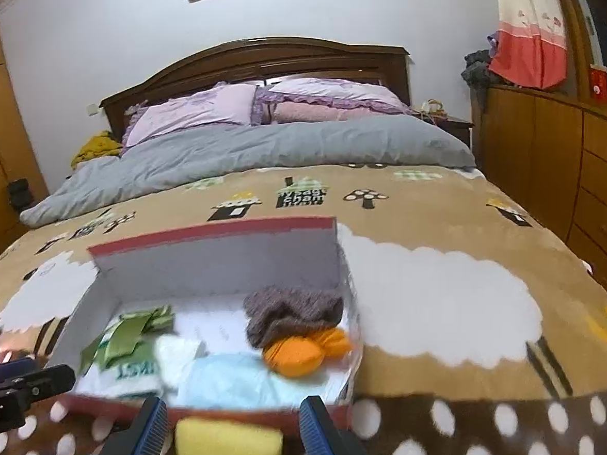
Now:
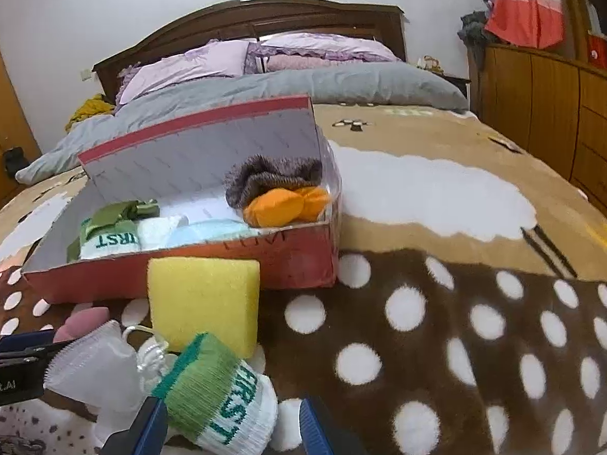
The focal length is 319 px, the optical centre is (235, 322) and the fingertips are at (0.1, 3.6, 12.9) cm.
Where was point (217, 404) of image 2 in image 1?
out of view
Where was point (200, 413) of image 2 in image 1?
out of view
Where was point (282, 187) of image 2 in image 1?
[304, 336]
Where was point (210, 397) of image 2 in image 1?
out of view
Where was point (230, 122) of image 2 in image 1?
[249, 236]
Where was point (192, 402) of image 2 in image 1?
out of view
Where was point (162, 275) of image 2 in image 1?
[189, 443]
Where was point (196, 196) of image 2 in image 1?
[212, 305]
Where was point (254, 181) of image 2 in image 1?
[277, 327]
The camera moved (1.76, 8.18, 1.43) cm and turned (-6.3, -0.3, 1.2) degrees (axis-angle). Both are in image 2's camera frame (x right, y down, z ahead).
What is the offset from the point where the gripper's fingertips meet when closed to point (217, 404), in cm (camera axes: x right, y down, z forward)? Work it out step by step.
Same point in image 1: out of view, so can't triangulate
Depth ≈ 12.7 cm
Right of the camera = (x − centre x) × depth ÷ focal length = (217 − 235) × 12.7 ÷ 319 = -0.7 cm
Down from the camera = (y − centre y) × depth ÷ focal length = (404 − 322) × 12.7 ÷ 319 = 3.3 cm
Offset = (right, down, depth) − fingertips = (-0.7, 3.3, 12.7) − (0.1, 3.6, 12.9) = (-0.8, -0.3, -0.2) cm
Between the fingers? yes
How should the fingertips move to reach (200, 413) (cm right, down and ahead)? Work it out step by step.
Same point in image 1: out of view, so can't triangulate
Depth ≈ 12.5 cm
Right of the camera = (x − centre x) × depth ÷ focal length = (200 − 235) × 12.5 ÷ 319 = -1.4 cm
Down from the camera = (y − centre y) × depth ÷ focal length = (413 − 322) × 12.5 ÷ 319 = 3.6 cm
Offset = (right, down, depth) − fingertips = (-1.4, 3.6, 12.5) − (0.1, 3.6, 12.9) = (-1.5, 0.0, -0.4) cm
Between the fingers? yes
